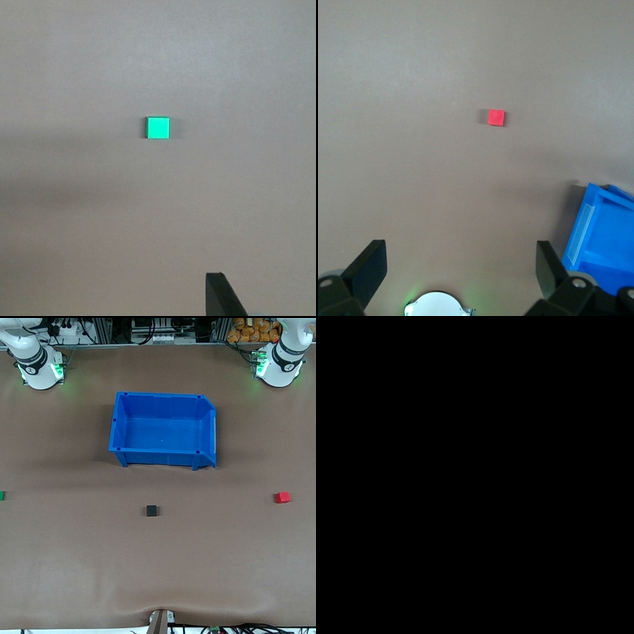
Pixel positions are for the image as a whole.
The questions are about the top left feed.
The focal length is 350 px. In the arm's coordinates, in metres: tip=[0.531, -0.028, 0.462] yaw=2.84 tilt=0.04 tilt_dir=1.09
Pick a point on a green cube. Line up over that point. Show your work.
Green cube: pixel (159, 128)
Spot straight below the gripper: (118, 142)
Gap right in the picture ≈ 0.069 m
Gap up in the picture ≈ 0.027 m
Picture right, in the arm's axes = (cos(yaw), sin(yaw)) = (cos(2.84), sin(2.84)) = (-0.955, 0.297)
Picture up, in the arm's axes = (-sin(yaw), cos(yaw)) = (-0.297, -0.955)
Move = gap right * picture right + gap up * picture up = 0.069 * (-0.955, 0.297) + 0.027 * (-0.297, -0.955) = (-0.074, -0.005) m
Goal = tip + move = (0.531, -0.028) + (-0.074, -0.005) = (0.457, -0.033) m
Length of the move = sqrt((-0.074)^2 + (-0.005)^2) = 0.074 m
Already lined up (within 0.02 m)? 0.074 >= 0.02, so no
